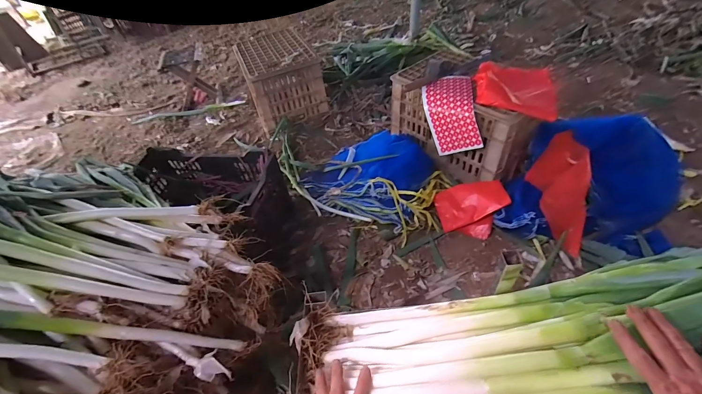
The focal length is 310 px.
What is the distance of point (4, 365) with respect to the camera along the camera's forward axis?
19.30 inches

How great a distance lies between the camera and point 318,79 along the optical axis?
1422 mm

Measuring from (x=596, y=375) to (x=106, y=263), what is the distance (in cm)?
83.0

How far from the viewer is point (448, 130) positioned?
3.413ft

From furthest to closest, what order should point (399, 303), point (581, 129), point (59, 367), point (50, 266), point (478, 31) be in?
point (478, 31) > point (581, 129) > point (399, 303) > point (50, 266) > point (59, 367)

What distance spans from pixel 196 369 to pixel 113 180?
607mm

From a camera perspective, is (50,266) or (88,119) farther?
(88,119)

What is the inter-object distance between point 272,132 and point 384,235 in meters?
0.763

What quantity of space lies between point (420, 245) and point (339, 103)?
0.916 meters

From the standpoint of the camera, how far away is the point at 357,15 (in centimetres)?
250.2

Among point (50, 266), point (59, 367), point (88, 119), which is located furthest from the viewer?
point (88, 119)

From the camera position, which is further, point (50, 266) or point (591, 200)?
point (591, 200)

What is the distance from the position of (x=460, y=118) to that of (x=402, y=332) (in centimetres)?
70.9

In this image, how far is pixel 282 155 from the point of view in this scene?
1334 mm

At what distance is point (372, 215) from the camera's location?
1.057m

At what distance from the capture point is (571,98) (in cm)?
151.7

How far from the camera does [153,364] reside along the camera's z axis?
1.779 ft

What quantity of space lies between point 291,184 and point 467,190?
65.5cm

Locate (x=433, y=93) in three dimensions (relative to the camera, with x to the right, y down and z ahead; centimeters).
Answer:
(27.9, -34.8, 105.1)

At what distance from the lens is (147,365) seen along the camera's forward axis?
540 mm

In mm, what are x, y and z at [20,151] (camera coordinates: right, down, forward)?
(-1724, -238, 1627)

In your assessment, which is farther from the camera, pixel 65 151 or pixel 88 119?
pixel 88 119

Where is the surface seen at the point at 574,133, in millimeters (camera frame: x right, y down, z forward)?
(726, -206, 1013)
